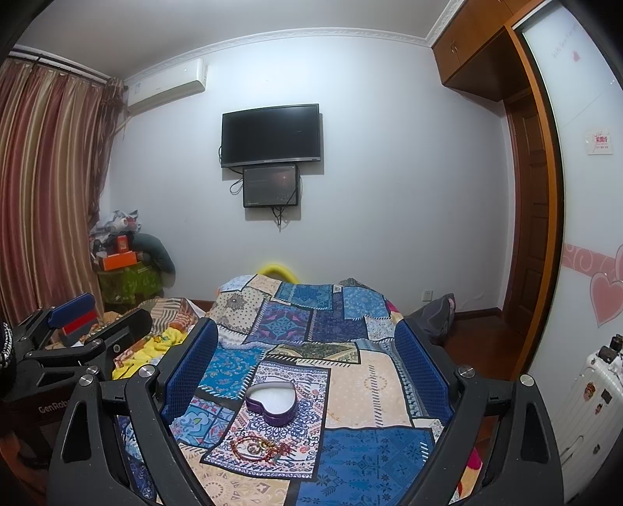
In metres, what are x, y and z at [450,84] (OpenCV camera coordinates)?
(1.207, -1.427, 1.313)

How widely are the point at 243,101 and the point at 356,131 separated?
91.3cm

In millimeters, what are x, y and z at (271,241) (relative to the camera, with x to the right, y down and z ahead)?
(-233, -121, 1761)

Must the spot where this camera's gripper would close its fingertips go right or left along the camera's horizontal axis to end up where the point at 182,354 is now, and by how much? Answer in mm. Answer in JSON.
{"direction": "left", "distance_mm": 51}

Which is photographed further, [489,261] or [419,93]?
[489,261]

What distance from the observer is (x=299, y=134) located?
1.518 meters

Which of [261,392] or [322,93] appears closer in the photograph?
[261,392]

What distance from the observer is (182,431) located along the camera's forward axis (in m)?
0.309

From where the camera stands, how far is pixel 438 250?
166.9 cm

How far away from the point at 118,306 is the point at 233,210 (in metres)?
1.240

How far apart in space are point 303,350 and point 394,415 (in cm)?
31.1

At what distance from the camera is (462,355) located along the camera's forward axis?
1317 mm

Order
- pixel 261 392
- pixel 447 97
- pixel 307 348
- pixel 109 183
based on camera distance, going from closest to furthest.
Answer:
pixel 261 392, pixel 307 348, pixel 447 97, pixel 109 183

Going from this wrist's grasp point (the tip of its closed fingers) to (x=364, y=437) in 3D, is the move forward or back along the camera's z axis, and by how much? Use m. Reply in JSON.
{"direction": "forward", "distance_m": 0.181}

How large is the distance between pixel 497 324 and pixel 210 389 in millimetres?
2250

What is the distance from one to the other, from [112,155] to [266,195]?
1809 millimetres

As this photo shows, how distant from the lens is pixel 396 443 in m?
0.284

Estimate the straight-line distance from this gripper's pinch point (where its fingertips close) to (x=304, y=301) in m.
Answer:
0.926

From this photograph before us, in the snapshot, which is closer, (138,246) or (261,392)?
(261,392)

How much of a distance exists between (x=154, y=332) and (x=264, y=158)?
130.2 cm

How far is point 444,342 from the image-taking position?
4.881ft

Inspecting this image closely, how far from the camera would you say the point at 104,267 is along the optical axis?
4.289ft

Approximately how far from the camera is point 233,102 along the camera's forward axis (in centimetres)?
156.8

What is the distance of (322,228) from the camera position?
171.3cm

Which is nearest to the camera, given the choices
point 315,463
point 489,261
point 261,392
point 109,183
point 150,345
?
point 315,463

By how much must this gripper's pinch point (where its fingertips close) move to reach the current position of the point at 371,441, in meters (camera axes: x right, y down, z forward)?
(0.110, 0.264, 0.168)

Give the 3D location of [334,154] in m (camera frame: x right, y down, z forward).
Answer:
(0.220, -0.733, 1.600)
